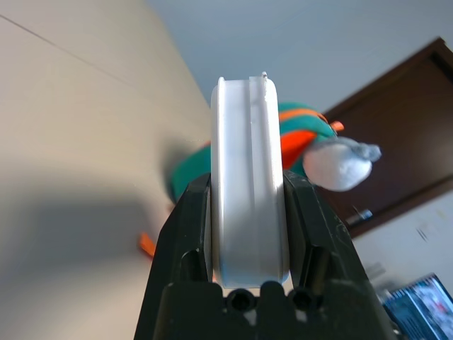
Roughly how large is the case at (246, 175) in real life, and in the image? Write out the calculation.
True size ≈ 8.6 cm
Edge pixels: (241, 80), (252, 287)
Apparent size = √((252 − 241)² + (287 − 80)²) = 207 px
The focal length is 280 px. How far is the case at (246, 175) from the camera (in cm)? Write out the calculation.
Depth = focal length × true size / apparent size = 280 × 8.6 / 207 = 11.6 cm
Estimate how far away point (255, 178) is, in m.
0.111
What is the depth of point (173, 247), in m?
0.082
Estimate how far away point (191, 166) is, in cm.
41.5
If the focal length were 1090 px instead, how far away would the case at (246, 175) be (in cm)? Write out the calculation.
Depth = focal length × true size / apparent size = 1090 × 8.6 / 207 = 45.3 cm
